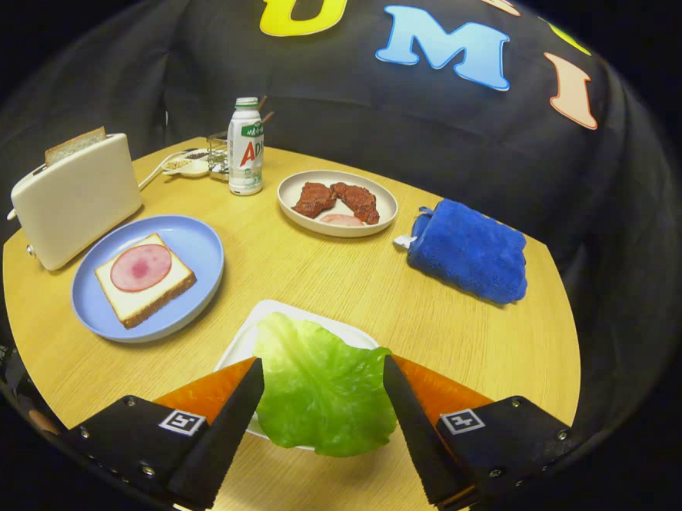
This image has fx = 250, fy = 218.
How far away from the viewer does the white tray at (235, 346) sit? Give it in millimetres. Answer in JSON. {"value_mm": 197}
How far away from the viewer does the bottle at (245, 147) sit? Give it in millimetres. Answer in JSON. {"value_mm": 357}
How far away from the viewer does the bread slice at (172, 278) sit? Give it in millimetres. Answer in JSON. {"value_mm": 223}
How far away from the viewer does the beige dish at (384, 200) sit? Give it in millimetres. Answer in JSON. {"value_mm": 453}
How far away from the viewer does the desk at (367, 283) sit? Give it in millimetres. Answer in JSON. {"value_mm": 314}
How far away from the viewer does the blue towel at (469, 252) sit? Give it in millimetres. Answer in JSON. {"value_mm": 314}
